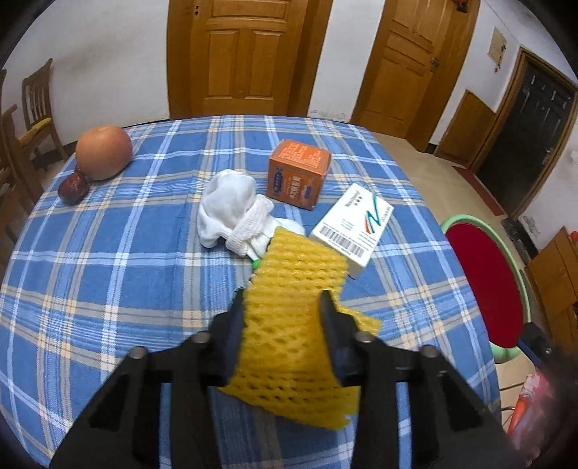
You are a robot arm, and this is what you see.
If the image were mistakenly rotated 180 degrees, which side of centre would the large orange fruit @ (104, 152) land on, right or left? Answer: right
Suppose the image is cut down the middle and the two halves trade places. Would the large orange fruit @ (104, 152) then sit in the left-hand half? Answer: no
